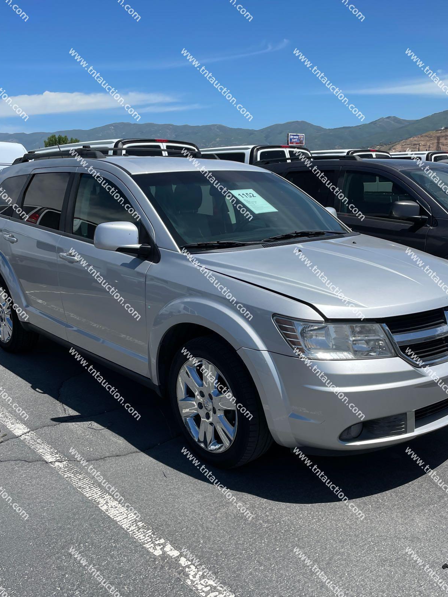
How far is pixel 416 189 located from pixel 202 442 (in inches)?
160

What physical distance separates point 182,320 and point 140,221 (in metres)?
0.86

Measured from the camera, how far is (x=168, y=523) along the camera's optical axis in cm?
307

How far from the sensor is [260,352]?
312 cm

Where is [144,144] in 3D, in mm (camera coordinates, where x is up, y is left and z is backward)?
(1890, 975, -7396)

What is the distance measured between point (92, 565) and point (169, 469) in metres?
0.98

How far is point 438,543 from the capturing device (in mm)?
2838

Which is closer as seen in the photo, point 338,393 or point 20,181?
point 338,393

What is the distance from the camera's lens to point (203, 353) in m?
3.47

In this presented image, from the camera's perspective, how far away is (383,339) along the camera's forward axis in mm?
3075

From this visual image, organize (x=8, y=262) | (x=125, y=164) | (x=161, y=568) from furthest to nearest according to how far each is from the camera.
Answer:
(x=8, y=262) > (x=125, y=164) > (x=161, y=568)

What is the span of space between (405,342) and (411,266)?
2.49ft

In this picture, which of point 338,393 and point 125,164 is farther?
point 125,164

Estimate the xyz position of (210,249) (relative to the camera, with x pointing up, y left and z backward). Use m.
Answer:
(0.32, 0.09, -3.84)

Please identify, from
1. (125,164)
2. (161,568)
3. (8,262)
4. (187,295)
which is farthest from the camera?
(8,262)

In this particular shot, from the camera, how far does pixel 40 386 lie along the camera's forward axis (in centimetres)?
521

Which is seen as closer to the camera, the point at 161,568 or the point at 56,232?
the point at 161,568

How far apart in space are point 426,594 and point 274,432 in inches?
42.1

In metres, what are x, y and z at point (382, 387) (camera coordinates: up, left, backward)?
(-0.45, -0.81, -3.00)

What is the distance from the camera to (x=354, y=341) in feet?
9.99

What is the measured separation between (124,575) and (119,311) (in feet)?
6.30

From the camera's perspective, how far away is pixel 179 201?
4155 millimetres

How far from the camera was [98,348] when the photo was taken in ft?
14.7
